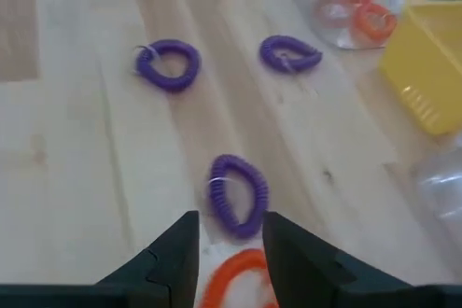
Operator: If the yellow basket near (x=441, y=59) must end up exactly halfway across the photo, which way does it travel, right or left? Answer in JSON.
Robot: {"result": "left"}
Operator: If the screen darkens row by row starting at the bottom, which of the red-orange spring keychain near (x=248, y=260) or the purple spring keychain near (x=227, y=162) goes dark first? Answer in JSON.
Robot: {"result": "the red-orange spring keychain"}
